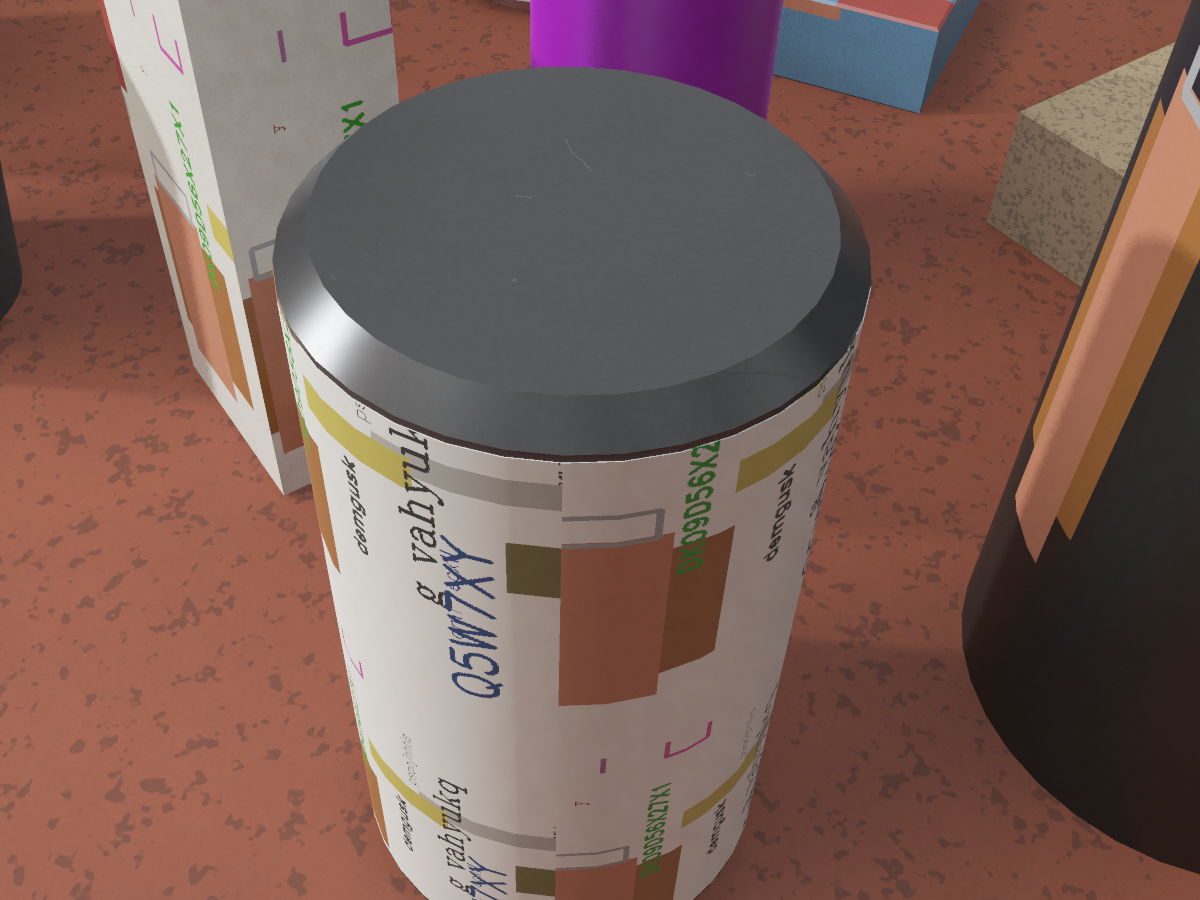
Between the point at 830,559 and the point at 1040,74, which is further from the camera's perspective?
the point at 1040,74

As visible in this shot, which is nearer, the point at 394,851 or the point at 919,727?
the point at 394,851

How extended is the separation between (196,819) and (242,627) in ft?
0.130

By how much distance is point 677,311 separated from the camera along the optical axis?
0.442 feet

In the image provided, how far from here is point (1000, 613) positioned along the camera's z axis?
23.5 centimetres

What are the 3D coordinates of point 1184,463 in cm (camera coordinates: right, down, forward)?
(7.8, 0.2, 17.9)

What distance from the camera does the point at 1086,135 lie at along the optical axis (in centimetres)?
31.5

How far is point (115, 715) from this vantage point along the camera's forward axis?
0.240 meters

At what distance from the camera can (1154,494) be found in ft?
0.611

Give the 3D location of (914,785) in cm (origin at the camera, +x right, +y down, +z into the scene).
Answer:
(5.5, 5.9, 23.6)

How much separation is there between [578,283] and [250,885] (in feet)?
0.435

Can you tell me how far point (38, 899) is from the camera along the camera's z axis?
8.52 inches

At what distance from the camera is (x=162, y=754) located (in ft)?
0.771

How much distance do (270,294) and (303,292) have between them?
107mm

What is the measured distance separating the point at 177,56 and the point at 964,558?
0.572ft

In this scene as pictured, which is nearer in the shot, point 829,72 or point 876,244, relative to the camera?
point 876,244

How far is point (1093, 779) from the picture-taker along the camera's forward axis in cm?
22.4
